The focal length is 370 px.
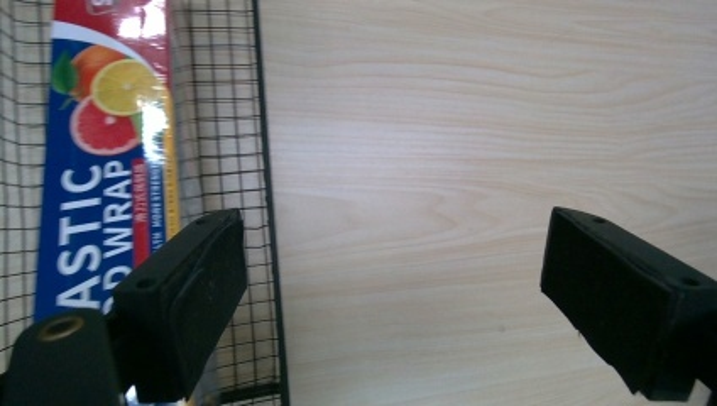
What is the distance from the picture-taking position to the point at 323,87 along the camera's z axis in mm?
279

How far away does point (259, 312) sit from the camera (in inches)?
10.13

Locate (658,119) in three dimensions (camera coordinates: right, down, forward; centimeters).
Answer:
(29.8, -8.3, 36.1)

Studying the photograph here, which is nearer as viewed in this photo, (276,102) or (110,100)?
(110,100)

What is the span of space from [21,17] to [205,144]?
133mm

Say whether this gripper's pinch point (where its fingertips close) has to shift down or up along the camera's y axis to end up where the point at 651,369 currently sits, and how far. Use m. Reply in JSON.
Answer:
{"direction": "down", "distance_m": 0.022}

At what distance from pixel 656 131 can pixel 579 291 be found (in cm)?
38.1

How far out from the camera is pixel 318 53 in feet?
0.92

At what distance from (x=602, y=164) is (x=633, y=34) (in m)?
0.14

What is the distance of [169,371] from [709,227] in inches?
19.34

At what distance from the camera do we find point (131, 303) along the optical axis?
0.06m

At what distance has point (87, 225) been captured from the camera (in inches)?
5.70

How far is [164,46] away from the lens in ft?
0.59

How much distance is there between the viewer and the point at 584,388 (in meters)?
0.32

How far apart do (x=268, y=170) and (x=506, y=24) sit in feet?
0.81

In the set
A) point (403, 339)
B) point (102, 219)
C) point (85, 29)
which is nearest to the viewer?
point (102, 219)

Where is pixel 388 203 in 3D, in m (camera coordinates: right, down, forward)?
(0.023, 0.000, 0.284)

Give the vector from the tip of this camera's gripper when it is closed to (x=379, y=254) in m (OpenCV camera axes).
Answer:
(0.006, 0.031, 0.165)

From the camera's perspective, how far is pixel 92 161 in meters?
0.15

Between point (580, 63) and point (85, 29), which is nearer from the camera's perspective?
point (85, 29)

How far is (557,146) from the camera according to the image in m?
0.33

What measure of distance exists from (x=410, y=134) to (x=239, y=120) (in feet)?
0.43

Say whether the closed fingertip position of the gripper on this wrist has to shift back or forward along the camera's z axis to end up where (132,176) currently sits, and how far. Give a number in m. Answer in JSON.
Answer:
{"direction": "forward", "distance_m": 0.041}

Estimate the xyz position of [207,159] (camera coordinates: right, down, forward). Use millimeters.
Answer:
(-106, -30, 255)

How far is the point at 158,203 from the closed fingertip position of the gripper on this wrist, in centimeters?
10.2

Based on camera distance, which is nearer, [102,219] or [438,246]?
[102,219]

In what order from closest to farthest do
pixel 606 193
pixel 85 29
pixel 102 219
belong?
pixel 102 219 < pixel 85 29 < pixel 606 193
